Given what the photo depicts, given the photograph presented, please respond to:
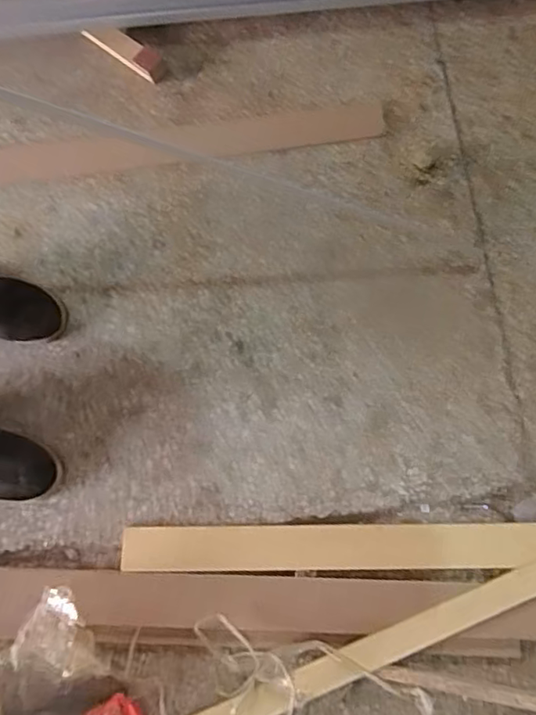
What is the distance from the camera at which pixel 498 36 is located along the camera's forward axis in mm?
948

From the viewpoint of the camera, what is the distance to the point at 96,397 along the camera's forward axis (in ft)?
3.038

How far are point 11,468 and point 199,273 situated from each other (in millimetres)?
412

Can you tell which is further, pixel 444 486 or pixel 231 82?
pixel 231 82

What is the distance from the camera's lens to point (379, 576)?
33.95 inches

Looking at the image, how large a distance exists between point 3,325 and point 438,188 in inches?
30.18

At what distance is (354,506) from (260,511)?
148 millimetres

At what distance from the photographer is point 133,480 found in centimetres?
90.8

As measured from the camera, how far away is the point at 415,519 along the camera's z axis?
0.869 m

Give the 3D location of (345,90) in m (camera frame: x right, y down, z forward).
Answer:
(0.148, -0.509, 0.956)

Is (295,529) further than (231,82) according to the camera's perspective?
No

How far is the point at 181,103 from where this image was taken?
976 mm

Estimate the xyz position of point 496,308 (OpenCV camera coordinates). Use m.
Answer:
(0.392, -0.086, 0.886)

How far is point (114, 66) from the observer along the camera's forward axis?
39.29 inches

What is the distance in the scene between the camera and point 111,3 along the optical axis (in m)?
0.924

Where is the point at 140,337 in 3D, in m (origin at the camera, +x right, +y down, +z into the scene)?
(-0.209, -0.040, 0.927)

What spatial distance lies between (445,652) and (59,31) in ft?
4.070

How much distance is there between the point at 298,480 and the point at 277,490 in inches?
1.42

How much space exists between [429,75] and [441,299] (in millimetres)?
444

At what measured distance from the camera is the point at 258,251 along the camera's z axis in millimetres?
926
